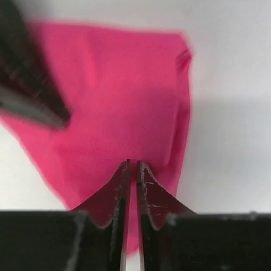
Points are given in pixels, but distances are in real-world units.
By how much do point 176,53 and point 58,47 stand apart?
7.2cm

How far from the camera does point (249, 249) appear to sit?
31 mm

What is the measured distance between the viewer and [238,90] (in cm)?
12.8

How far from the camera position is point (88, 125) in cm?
16.3

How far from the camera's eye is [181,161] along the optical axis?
0.147 m

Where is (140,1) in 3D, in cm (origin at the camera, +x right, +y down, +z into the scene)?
(0.3, -7.0, 13.5)

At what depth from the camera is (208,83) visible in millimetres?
132

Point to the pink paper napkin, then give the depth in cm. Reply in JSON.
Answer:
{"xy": [120, 102], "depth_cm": 15.1}

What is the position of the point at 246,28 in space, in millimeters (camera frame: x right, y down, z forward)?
(51, -49, 119)

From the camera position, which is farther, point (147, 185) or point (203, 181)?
point (203, 181)

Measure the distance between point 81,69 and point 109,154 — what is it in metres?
0.054

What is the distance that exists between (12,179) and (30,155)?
36 millimetres

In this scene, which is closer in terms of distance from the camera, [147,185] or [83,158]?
[147,185]

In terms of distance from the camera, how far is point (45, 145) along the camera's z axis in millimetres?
185

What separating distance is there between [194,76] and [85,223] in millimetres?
111

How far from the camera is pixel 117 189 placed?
4.01 inches

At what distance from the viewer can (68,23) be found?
15.4 cm

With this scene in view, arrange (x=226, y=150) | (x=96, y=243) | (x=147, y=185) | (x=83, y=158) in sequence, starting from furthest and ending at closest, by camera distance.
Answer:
1. (x=83, y=158)
2. (x=226, y=150)
3. (x=147, y=185)
4. (x=96, y=243)
